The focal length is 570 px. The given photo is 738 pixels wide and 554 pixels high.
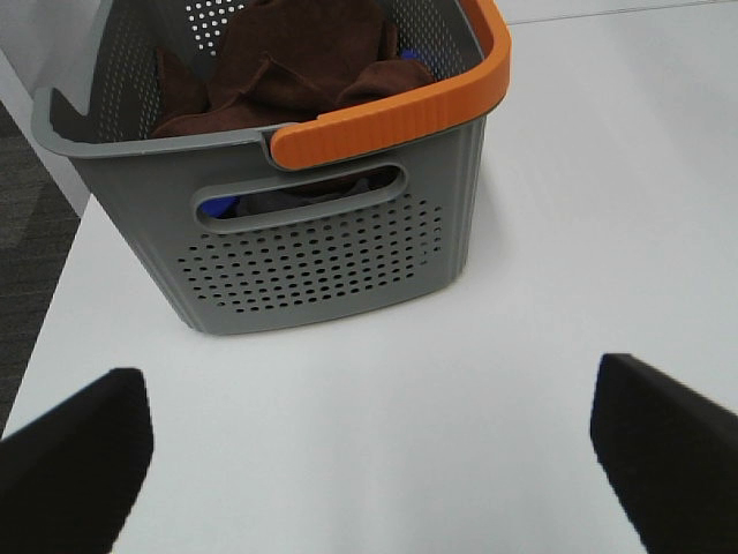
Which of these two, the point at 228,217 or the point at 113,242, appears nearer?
the point at 228,217

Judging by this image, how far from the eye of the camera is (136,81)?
0.494m

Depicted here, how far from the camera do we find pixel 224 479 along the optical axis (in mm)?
363

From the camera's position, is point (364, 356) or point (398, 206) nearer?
point (398, 206)

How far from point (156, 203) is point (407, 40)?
13.40 inches

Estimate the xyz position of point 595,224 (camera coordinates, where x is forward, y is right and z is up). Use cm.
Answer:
(47.7, 19.1, 2.3)

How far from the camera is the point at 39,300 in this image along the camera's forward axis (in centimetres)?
139.6

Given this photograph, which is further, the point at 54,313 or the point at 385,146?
the point at 54,313

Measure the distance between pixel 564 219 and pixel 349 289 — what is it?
0.204 m

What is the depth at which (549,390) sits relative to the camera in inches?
15.13

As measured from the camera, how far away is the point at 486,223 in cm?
48.9

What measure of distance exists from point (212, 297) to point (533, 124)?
36.5 cm

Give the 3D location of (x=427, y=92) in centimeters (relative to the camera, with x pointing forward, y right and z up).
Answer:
(28.7, 3.0, 8.0)

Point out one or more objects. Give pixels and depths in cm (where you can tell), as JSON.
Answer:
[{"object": "blue cloth", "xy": [217, 207]}, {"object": "towel", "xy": [293, 58], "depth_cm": 56.1}, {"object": "grey perforated basket", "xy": [313, 264], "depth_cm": 37.2}]

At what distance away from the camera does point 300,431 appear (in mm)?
380

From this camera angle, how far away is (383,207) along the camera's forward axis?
34.5 centimetres

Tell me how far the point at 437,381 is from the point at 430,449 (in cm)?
4.8

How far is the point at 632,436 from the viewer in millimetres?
106
